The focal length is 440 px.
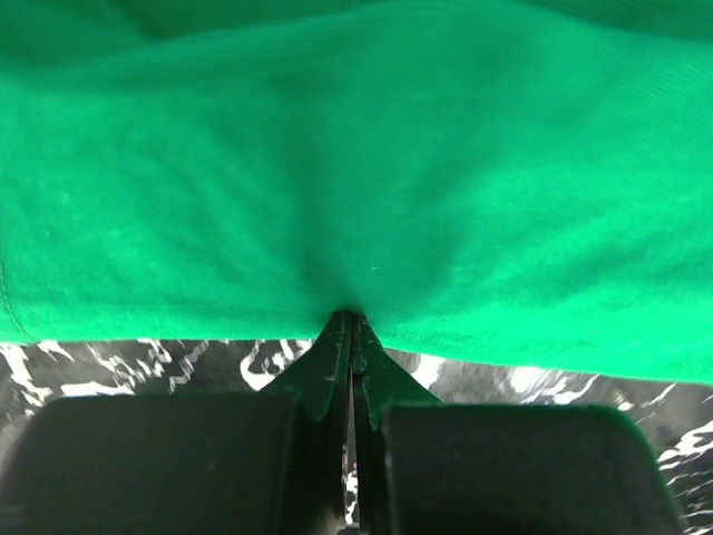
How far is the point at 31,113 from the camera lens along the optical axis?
0.329 ft

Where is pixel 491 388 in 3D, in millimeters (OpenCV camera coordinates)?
(57, 50, 185)

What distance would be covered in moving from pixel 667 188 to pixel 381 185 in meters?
0.079

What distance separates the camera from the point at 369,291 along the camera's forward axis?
14.1 centimetres

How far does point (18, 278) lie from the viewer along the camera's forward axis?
130 mm

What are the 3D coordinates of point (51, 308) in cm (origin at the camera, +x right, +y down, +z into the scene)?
(-9.7, 1.2, 13.6)

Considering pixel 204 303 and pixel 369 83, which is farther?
pixel 204 303

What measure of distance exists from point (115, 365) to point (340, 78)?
14.3cm

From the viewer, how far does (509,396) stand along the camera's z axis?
18.9cm

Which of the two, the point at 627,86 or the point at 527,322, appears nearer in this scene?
the point at 627,86

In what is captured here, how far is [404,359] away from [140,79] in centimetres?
12.6

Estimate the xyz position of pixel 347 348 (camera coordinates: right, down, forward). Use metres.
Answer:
(-0.003, 0.020, 0.111)

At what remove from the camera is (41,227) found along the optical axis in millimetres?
120

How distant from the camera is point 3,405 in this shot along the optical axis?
0.634 ft

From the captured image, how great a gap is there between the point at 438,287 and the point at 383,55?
0.231ft

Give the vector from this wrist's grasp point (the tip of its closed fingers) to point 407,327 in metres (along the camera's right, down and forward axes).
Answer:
(0.019, 0.000, 0.000)

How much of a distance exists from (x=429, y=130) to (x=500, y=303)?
6.3cm

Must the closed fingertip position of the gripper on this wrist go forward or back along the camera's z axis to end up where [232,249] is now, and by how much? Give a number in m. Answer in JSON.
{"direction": "back", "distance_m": 0.021}

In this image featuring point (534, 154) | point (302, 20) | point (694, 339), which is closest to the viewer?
point (302, 20)

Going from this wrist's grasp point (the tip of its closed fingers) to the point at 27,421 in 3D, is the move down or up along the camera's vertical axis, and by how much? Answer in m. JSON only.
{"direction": "down", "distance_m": 0.052}

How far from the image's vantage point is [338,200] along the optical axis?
0.119 m

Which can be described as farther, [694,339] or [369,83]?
[694,339]

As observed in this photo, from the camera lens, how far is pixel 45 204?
116 millimetres

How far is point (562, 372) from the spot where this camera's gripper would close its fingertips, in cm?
9.3

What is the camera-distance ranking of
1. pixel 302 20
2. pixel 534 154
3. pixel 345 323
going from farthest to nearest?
pixel 345 323 > pixel 534 154 > pixel 302 20

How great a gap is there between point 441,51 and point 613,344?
12.7cm

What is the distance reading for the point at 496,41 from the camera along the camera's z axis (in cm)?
9.3
